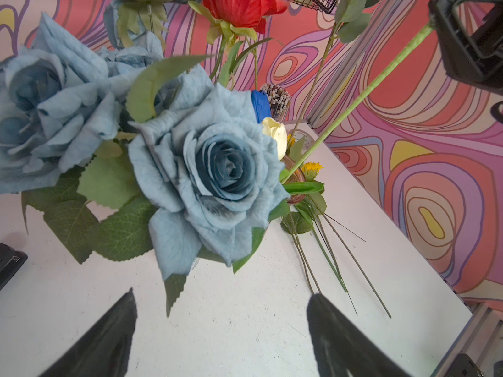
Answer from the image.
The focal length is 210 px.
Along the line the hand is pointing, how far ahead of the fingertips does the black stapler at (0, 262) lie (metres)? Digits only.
0.165
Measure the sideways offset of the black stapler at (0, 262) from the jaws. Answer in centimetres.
32.2 to the left
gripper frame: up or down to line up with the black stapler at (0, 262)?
down
